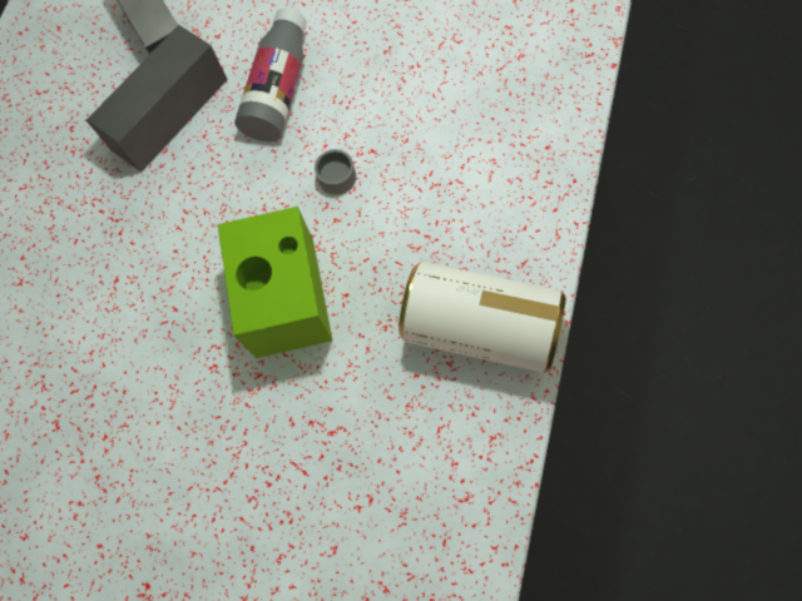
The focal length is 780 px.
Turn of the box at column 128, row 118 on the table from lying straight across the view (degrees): 53°
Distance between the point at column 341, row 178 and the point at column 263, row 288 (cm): 15 centimetres
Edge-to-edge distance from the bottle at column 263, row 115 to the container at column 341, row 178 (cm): 4 centimetres
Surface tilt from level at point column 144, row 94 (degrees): 0°
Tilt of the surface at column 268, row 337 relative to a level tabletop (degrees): 90°
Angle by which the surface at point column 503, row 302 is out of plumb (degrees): 83°
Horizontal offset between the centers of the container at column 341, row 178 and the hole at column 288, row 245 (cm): 10 centimetres
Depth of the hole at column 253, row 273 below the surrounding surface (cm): 3 centimetres
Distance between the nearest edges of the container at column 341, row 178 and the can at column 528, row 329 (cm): 11 centimetres
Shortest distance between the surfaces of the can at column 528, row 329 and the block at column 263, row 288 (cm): 6 centimetres
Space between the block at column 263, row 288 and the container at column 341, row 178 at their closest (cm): 5 centimetres
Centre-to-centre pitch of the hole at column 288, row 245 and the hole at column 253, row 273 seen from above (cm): 3 centimetres
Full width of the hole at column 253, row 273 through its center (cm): 3 centimetres
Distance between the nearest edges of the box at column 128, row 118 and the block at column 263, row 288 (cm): 13 centimetres
